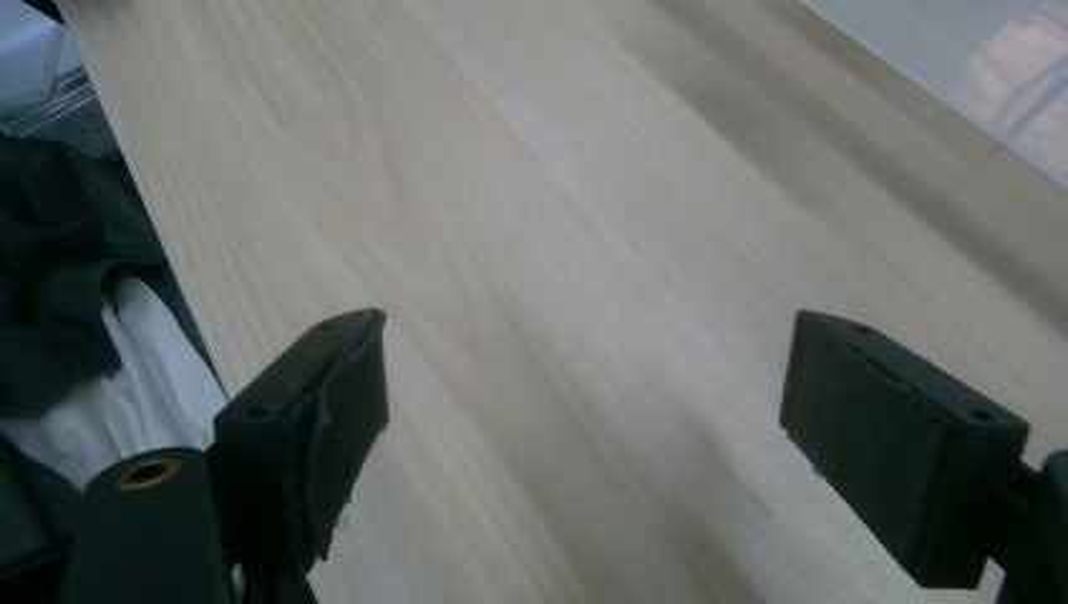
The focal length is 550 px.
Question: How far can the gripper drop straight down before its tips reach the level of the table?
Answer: The drop is 28 millimeters.

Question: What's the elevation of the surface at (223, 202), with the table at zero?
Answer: It's 0 millimeters up.

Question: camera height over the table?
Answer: The camera is at 134 millimeters.

